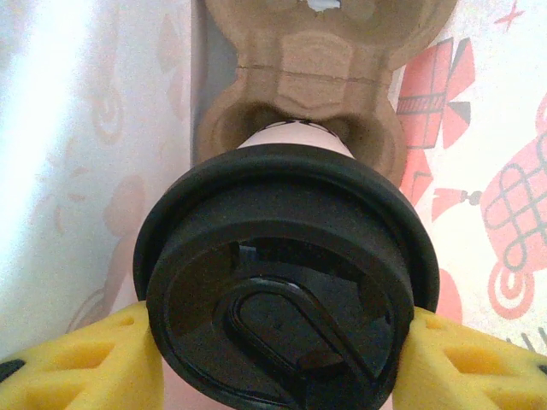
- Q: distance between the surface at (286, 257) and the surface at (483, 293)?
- 6.9 centimetres
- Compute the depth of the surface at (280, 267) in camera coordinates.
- 7.9 centimetres
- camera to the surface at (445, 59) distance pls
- 13.3 centimetres
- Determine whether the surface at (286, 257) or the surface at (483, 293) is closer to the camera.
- The surface at (286, 257)
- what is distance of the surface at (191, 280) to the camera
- 8.1 centimetres
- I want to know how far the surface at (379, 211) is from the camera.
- 8.4 centimetres
